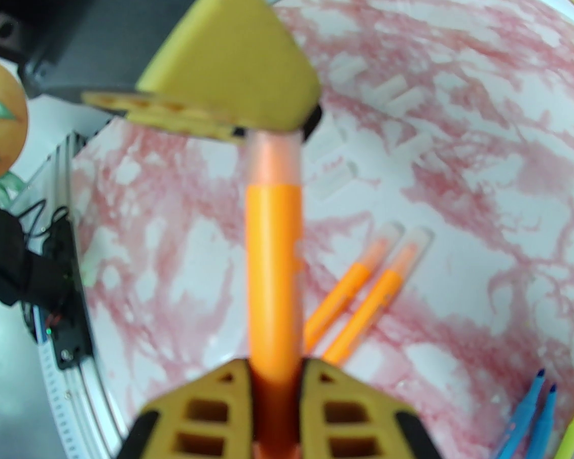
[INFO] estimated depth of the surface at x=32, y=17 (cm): 6.1
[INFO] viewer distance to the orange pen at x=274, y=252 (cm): 7.9
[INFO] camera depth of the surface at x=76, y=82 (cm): 6.2
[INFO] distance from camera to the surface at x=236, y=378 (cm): 7.8
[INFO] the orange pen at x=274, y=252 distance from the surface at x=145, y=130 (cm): 38.9
